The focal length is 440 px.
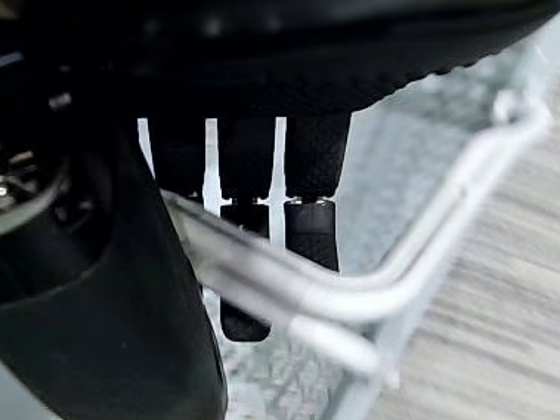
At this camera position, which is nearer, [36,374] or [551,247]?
[36,374]

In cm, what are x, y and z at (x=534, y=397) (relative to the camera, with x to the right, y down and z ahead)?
(38.0, 28.5, 71.1)

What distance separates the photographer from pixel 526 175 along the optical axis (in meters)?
0.820

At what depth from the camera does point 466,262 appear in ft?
2.452

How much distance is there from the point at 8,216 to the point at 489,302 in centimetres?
78.8

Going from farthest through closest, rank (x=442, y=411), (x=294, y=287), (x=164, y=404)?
(x=442, y=411) → (x=294, y=287) → (x=164, y=404)

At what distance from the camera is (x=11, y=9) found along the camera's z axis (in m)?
0.044

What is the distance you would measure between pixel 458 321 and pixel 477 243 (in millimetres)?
131

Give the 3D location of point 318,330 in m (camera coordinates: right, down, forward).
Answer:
(0.009, 0.030, 0.110)

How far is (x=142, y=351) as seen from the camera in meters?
0.066

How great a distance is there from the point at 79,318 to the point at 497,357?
77.7 cm

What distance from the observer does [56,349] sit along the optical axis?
5.7 centimetres

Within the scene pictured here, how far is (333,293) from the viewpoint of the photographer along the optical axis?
107 mm

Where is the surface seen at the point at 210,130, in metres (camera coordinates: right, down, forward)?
(-0.019, -0.021, 0.122)

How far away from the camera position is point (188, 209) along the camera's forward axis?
0.352 ft

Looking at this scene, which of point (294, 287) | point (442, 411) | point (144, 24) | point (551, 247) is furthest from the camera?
point (551, 247)

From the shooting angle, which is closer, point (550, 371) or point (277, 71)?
point (277, 71)

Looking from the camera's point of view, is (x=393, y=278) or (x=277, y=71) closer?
(x=277, y=71)

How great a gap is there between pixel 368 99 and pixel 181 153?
58 mm

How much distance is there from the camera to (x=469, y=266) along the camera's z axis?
2.449ft

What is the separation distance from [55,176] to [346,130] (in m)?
0.065

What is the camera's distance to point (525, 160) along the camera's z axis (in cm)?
82.7

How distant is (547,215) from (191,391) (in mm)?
856
